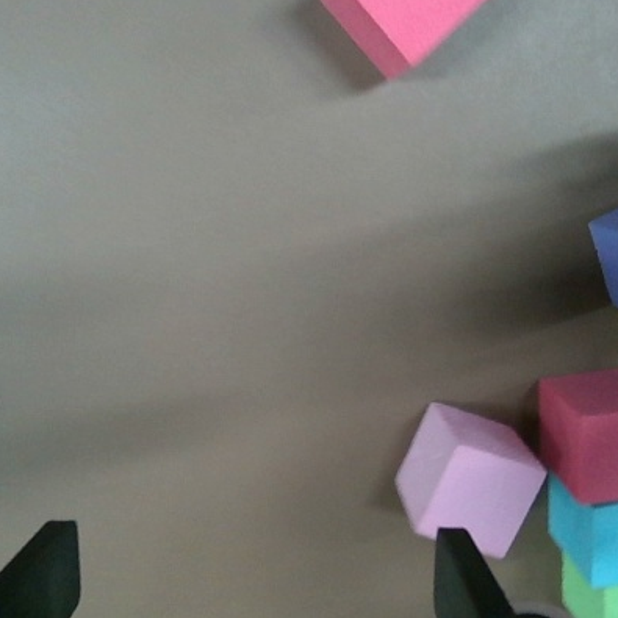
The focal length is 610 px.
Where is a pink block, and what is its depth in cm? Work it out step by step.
Position in the image: (470, 476)
Opposite edges: (407, 455), (528, 510)
Size in the image = √((528 - 407)² + (510 - 455)²) = 133 px
Real size ≈ 8.1 cm
Distance = focal length · real size / size in the image = 610 · 8.1 / 133 = 37.2 cm
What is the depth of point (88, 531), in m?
0.420
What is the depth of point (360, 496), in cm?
42.2
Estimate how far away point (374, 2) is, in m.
0.280
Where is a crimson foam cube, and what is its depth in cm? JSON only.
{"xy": [612, 423], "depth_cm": 34.9}
